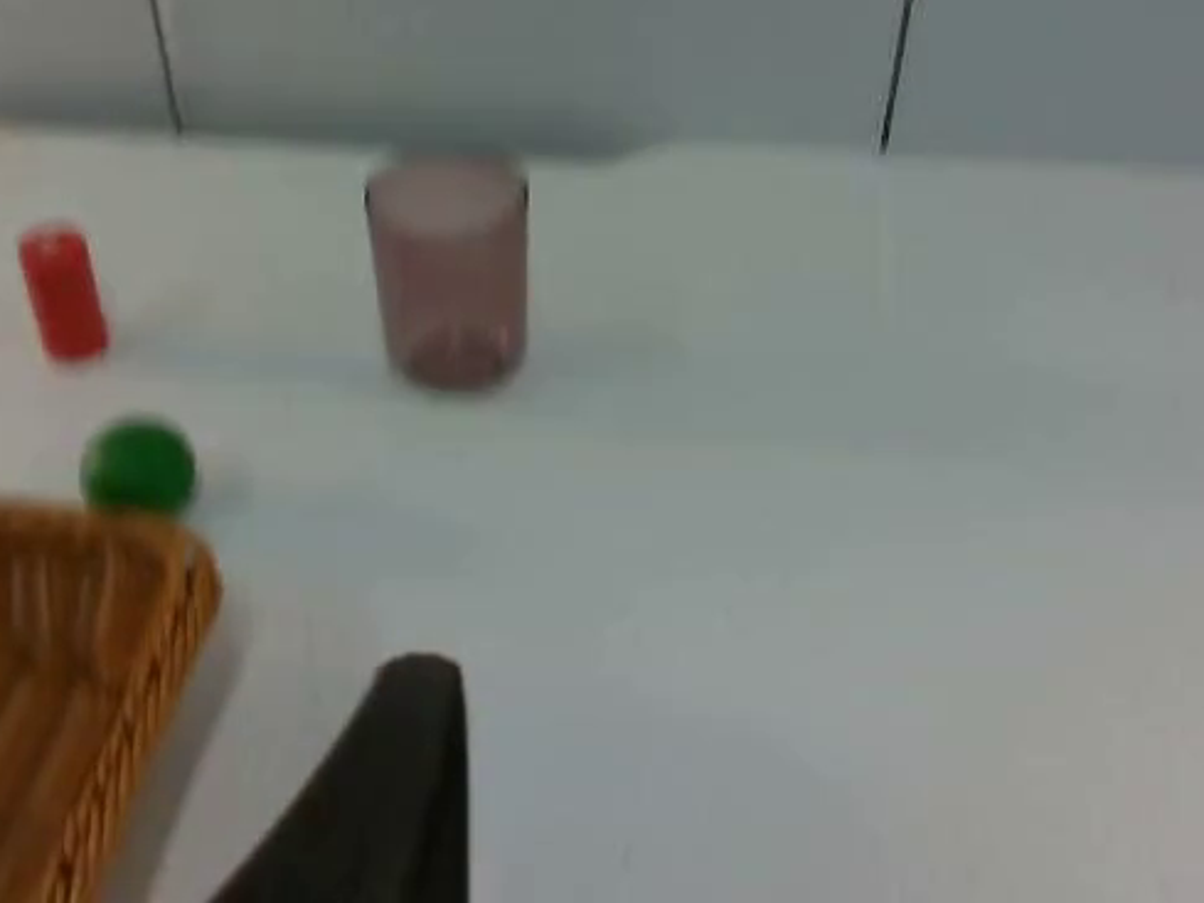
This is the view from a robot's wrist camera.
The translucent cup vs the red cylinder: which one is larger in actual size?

translucent cup

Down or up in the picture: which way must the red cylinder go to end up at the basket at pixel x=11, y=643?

down

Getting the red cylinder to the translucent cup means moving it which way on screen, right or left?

right

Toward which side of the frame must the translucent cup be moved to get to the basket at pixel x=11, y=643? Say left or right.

left

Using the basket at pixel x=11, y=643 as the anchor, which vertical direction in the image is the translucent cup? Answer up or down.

up

